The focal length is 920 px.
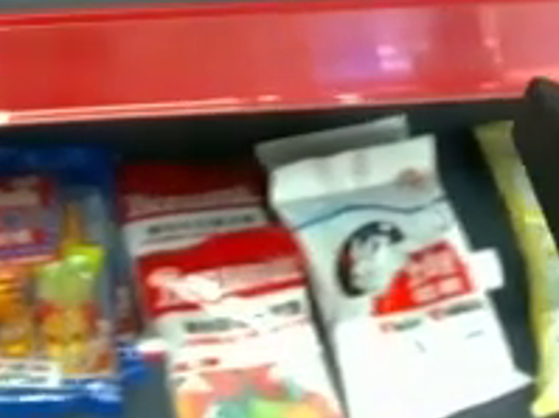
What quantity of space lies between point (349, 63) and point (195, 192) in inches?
17.18

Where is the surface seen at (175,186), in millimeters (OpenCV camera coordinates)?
(-88, -18, 765)

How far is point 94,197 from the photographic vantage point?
721mm

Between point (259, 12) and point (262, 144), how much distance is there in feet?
1.48

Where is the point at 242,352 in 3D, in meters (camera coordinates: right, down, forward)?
(-0.028, 0.100, 0.661)

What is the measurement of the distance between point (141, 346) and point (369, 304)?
165 millimetres

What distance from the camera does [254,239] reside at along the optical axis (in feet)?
2.30

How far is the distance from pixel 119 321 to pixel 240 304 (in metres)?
0.09

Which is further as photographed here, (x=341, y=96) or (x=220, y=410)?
(x=220, y=410)

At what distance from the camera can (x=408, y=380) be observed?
681 mm

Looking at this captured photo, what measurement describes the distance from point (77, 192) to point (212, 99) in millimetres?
414

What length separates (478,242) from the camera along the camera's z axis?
2.583ft

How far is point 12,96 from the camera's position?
311 millimetres

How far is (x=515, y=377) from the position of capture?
0.71 m

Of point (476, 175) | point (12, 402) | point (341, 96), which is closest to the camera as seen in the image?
point (341, 96)

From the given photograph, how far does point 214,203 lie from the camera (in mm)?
744

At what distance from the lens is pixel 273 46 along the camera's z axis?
327 millimetres

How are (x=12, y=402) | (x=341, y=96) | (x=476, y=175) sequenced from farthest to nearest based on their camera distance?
(x=476, y=175) > (x=12, y=402) > (x=341, y=96)

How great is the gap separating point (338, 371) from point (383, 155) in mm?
177

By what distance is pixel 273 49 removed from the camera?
0.33 meters

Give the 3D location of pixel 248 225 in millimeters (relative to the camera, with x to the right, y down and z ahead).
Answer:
(-26, 13, 715)

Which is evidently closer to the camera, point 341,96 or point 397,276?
point 341,96
